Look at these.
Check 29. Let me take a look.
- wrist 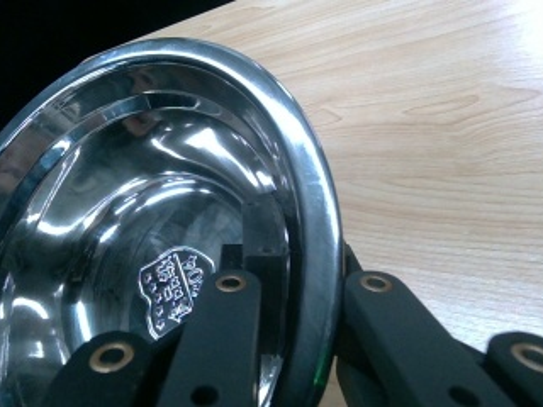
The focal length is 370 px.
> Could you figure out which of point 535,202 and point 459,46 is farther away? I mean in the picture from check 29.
I think point 459,46.
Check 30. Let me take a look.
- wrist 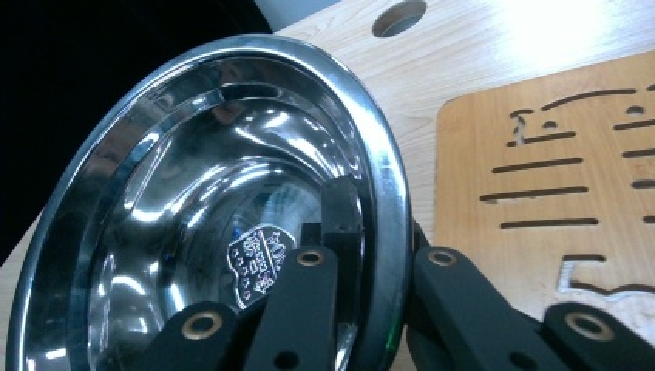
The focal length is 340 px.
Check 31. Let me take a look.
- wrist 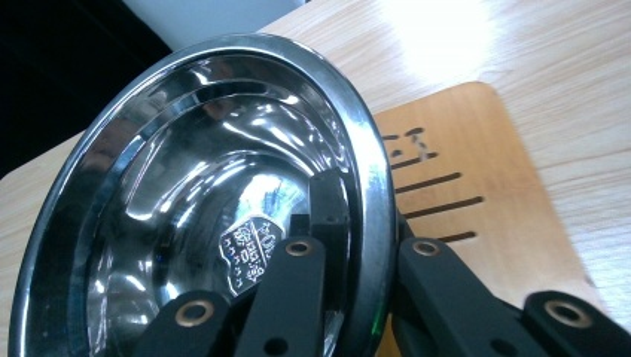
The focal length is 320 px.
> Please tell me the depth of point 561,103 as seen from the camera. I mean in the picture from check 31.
Close to 149mm.
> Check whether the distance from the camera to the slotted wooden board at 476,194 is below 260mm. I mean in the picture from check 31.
Yes.
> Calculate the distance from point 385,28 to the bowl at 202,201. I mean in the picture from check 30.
I'd say 222mm.
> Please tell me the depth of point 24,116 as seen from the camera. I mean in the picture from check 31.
That's 1053mm.
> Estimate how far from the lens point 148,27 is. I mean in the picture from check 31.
Close to 1446mm.
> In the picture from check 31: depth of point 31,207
Maybe 404mm.
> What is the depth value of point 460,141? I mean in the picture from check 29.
It's about 187mm away.
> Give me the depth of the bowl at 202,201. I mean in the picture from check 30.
The depth is 174mm.
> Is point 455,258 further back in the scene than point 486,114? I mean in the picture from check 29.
No.
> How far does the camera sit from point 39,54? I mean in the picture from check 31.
Its depth is about 1025mm.
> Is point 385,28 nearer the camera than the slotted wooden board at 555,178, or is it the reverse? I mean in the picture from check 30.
The slotted wooden board at 555,178, by the look of it.
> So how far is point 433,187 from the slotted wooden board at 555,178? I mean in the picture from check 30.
Close to 54mm.
